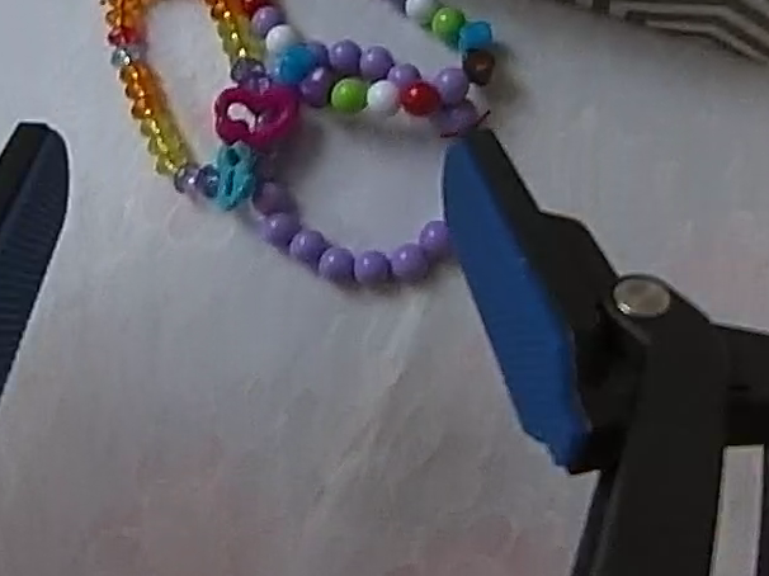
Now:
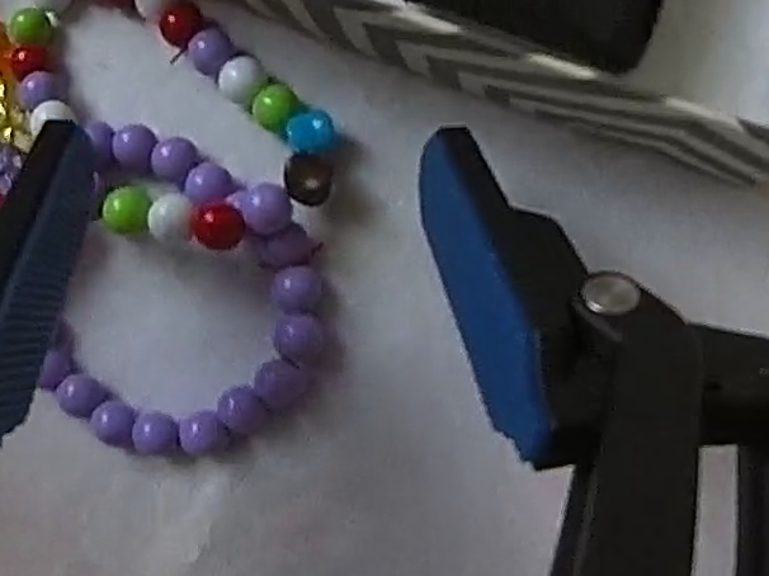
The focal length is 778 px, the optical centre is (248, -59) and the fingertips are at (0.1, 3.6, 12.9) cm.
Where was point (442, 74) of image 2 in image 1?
out of view
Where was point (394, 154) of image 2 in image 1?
[532, 55]
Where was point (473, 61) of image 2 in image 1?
out of view
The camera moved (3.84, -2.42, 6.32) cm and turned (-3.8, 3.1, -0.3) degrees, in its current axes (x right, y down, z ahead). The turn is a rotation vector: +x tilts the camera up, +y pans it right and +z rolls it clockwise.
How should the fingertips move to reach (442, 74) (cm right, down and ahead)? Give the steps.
Match in image 1: out of view, so can't triangulate
Estimated depth ≈ 13.9 cm
Right of the camera ≈ 3.6 cm
Down from the camera ≈ 2.5 cm
From the fingertips = (right, down, depth) − fingertips = (3.6, 2.5, 13.9) − (0.1, 3.6, 12.9) = (3.5, -1.1, 1.0) cm
Is that point where the fingertips would close? maybe
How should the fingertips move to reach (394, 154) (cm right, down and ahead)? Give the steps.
Match in image 1: (532, 55)
Lens distortion: large, but it has little effect on this depth
With the camera's turn undone = (532, 55) rotated by (3.8, -3.1, 0.3) degrees = (483, 2)
Disparity in y = 2 − 154 = -152 px
Pixels from centre = 2 − (-59) = 61 px
Depth = (focal length × move down − pixels from centre × move ahead) ÷ disparity = (778 × (-2.42) − 61 × 6.32) ÷ (-152) = (-1882.76 − 385.52) ÷ (-152) = -2268.28 ÷ (-152) = 14.9 cm
Right of the camera ≈ 2.9 cm
Down from the camera ≈ 4.2 cm
From the fingertips = (right, down, depth) − fingertips = (2.9, 4.2, 14.9) − (0.1, 3.6, 12.9) = (2.8, 0.6, 2.0) cm
Is that point where the fingertips would close? no
